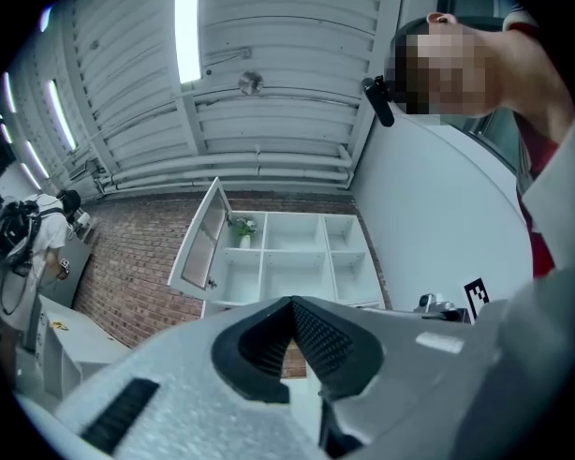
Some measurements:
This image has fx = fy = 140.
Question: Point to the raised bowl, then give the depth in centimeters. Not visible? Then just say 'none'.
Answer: none

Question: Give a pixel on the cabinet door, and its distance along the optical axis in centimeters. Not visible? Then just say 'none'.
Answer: (202, 239), 64 centimeters

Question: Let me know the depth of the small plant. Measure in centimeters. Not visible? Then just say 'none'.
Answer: 102 centimeters

